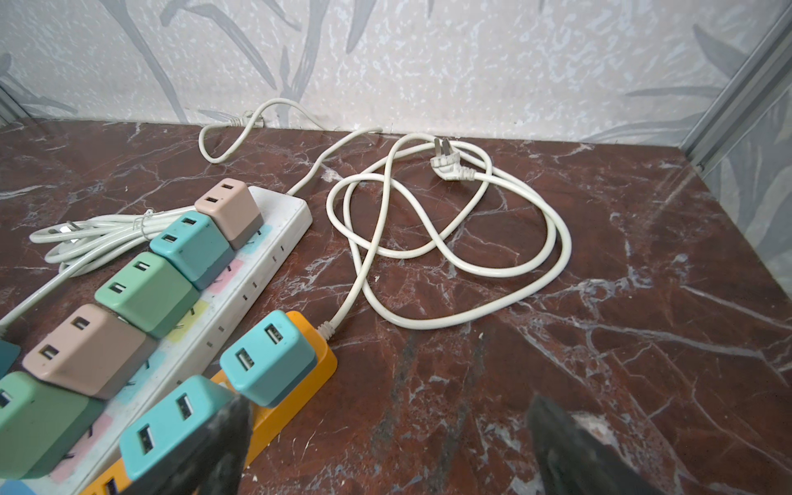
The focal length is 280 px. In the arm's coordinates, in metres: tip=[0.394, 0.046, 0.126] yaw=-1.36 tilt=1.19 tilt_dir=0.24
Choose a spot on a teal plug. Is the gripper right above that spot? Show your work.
Teal plug: pixel (199, 397)
Where the gripper would land: (393, 459)
Error right in the picture ~ -0.096 m
Error up in the picture ~ 0.018 m
Picture right, in the arm's axes = (cos(yaw), sin(yaw)) = (cos(-1.36), sin(-1.36)) = (0.209, -0.978)
Picture up, in the arm's axes = (-sin(yaw), cos(yaw)) = (0.978, 0.209)
Move = error right * picture right + error up * picture up = -0.096 * (0.209, -0.978) + 0.018 * (0.978, 0.209) = (-0.002, 0.098) m
Goal = tip + move = (0.394, 0.046) + (-0.002, 0.098) = (0.392, 0.144) m
Length of the move = sqrt((-0.002)**2 + 0.098**2) = 0.098 m
Lined up (within 0.02 m)? 0.098 >= 0.02, so no
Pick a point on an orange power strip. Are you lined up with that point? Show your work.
Orange power strip: pixel (270, 420)
Where the gripper would land: (393, 459)
Error right in the picture ~ -0.077 m
Error up in the picture ~ 0.018 m
Picture right, in the arm's axes = (cos(yaw), sin(yaw)) = (cos(-1.36), sin(-1.36)) = (0.209, -0.978)
Picture up, in the arm's axes = (-sin(yaw), cos(yaw)) = (0.978, 0.209)
Move = error right * picture right + error up * picture up = -0.077 * (0.209, -0.978) + 0.018 * (0.978, 0.209) = (0.002, 0.079) m
Goal = tip + move = (0.394, 0.046) + (0.002, 0.079) = (0.396, 0.125) m
Length of the move = sqrt(0.002**2 + 0.079**2) = 0.079 m
Lined up (within 0.02 m)? 0.079 >= 0.02, so no
